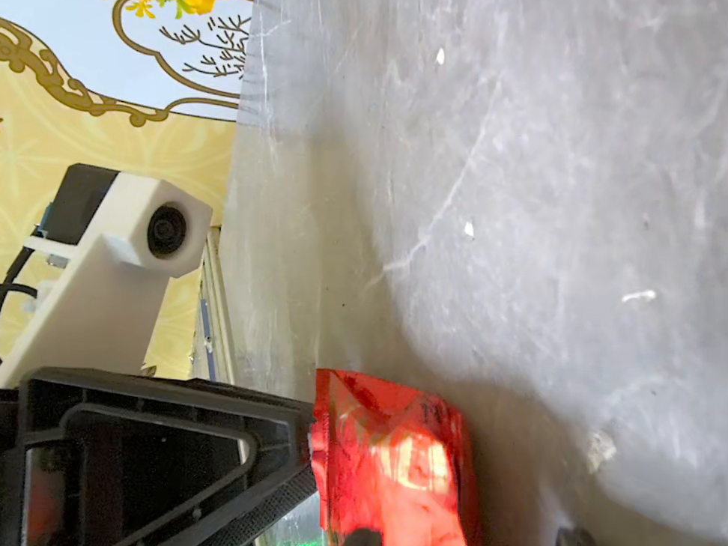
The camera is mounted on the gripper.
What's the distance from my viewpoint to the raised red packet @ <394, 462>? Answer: About 12.0 centimetres
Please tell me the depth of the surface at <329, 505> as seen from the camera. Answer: About 15.1 centimetres
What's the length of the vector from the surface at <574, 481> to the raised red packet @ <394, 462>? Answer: About 4.2 centimetres
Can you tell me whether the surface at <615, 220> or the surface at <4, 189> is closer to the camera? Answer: The surface at <615, 220>
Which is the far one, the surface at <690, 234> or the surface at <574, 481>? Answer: The surface at <574, 481>
